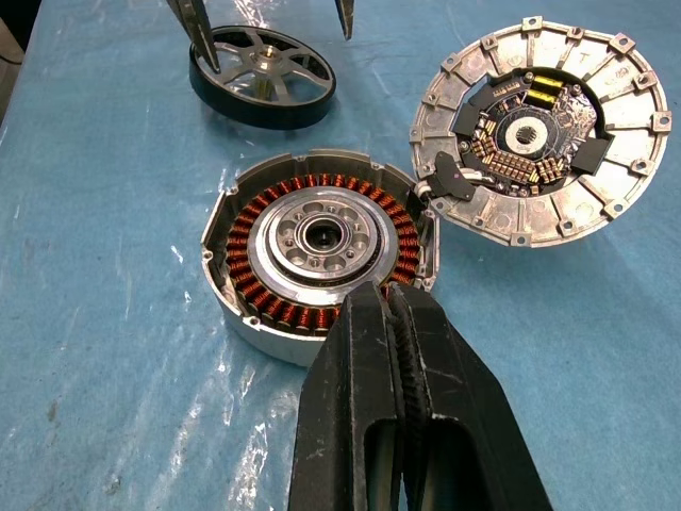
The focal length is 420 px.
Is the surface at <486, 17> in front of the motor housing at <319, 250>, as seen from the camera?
no
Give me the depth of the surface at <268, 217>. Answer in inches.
Depth: 6.9 in.
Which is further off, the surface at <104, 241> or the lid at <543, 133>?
the surface at <104, 241>
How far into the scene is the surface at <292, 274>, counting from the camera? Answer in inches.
About 6.2 in.
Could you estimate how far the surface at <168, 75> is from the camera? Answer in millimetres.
Approximately 282 mm.
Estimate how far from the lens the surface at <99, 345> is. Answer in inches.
Approximately 6.8 in.
